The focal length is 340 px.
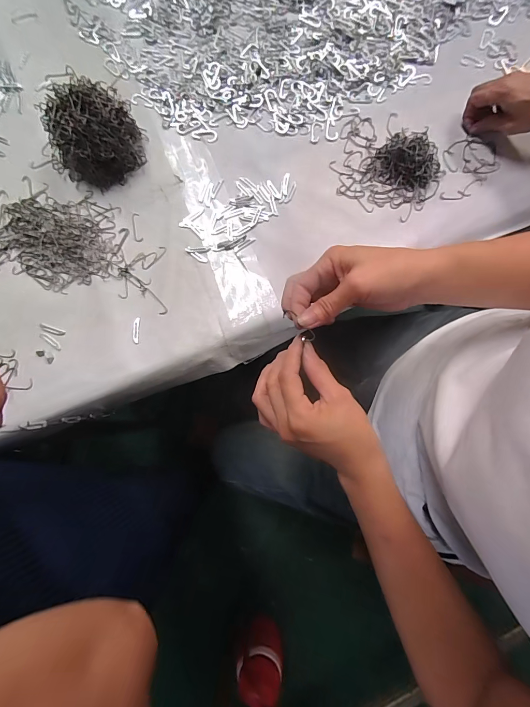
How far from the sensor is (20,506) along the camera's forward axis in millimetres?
344

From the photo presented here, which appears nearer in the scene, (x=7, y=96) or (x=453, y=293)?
(x=453, y=293)

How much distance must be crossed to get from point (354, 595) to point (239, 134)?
4.522ft

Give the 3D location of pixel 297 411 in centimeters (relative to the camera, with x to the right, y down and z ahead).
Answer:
(2.6, 4.6, 26.8)

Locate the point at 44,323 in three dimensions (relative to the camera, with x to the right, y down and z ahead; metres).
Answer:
(-0.293, -0.040, 0.446)

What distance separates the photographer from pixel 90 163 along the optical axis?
1.465ft

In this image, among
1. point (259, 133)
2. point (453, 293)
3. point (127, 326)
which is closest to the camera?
point (453, 293)

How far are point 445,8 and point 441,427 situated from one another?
66.2 cm

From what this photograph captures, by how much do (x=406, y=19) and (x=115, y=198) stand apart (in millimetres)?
527

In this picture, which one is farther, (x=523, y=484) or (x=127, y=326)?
(x=127, y=326)

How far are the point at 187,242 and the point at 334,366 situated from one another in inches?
11.22

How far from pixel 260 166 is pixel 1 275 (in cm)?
39.0

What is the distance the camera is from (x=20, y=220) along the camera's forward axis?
1.553 feet

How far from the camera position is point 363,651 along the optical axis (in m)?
1.03

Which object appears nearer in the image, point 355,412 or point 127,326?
point 355,412

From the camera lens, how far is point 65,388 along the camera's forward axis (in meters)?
0.43

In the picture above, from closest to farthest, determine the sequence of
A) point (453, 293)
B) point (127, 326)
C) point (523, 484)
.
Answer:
point (523, 484), point (453, 293), point (127, 326)

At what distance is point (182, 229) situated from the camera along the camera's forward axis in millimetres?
471

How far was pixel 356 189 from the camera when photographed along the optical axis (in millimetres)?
477

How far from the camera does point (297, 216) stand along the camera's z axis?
0.47 meters

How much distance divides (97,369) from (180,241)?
206 millimetres

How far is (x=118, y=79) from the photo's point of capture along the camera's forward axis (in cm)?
51.8

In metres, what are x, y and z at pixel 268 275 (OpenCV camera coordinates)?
(0.005, -0.106, 0.456)
